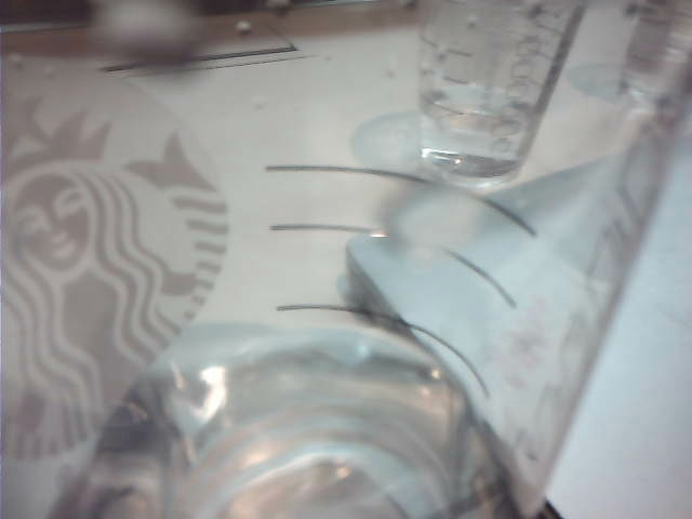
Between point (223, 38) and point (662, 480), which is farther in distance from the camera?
point (223, 38)

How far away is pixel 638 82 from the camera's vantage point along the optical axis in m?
0.35

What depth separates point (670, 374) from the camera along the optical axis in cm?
14.1

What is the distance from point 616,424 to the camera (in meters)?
0.13

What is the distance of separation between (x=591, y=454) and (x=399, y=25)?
0.50 m

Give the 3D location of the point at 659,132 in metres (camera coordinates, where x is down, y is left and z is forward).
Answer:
(-0.084, -0.198, 0.321)

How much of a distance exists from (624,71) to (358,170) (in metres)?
0.23

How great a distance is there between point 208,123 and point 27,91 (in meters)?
0.14

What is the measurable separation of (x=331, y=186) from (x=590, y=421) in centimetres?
17.2

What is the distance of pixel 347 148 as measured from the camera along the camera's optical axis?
0.971ft

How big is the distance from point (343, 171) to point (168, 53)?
0.827ft

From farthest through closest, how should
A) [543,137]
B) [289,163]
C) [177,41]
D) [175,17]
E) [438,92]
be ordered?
[175,17] > [177,41] > [543,137] > [289,163] > [438,92]

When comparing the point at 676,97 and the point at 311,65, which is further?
the point at 311,65

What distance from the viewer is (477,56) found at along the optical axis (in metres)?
0.22

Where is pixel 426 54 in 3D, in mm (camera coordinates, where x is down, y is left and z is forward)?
(-98, -34, 234)

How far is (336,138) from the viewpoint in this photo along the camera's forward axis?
307 millimetres

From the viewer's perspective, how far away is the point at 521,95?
237 millimetres

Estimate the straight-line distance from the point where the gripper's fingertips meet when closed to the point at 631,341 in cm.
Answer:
11.0

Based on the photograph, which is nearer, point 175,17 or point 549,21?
point 549,21

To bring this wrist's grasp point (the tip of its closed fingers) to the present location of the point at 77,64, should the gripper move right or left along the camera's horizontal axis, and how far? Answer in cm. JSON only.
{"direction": "left", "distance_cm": 21.3}

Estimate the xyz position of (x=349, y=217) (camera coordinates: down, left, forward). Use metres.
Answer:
(-0.021, 0.003, 0.238)

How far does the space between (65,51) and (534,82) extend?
0.39 metres

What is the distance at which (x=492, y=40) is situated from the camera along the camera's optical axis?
0.711 feet

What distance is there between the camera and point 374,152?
0.29m

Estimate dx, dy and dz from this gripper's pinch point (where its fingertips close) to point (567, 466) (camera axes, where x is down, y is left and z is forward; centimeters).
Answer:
(1.2, -6.0, 2.4)

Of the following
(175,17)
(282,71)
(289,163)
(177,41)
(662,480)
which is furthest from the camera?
(175,17)
